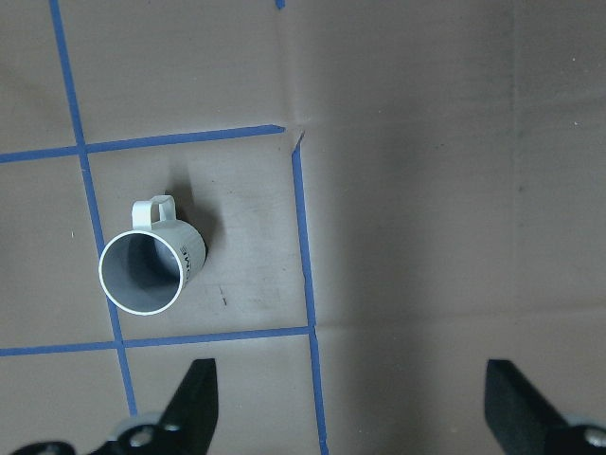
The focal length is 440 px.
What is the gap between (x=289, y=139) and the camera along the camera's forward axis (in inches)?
19.04

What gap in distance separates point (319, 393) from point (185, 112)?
0.37m

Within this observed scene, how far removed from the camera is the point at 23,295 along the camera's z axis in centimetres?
53.4

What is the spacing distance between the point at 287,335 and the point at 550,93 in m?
0.40

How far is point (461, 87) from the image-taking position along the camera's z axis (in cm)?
46.4

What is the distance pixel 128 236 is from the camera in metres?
0.44

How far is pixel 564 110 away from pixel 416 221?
0.19 meters

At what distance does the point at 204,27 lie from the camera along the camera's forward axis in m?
0.46

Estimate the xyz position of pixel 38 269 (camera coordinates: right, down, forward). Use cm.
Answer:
(-32.1, 4.9, 52.7)

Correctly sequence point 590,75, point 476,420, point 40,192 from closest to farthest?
point 590,75 → point 40,192 → point 476,420

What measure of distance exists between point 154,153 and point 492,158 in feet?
1.23

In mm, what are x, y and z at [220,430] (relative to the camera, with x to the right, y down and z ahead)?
(-109, 258, 561)

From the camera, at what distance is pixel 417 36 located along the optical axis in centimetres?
45.6

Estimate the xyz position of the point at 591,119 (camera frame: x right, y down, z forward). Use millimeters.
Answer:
(304, -116, 466)

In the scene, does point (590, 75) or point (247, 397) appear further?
point (247, 397)

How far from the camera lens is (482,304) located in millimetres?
511

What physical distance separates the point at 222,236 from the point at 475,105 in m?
0.31

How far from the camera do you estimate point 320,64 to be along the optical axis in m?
0.47

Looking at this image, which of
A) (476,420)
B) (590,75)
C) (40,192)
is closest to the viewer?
(590,75)

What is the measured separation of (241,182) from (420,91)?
218 millimetres

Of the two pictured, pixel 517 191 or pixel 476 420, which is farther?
pixel 476 420

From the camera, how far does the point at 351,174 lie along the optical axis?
19.22 inches
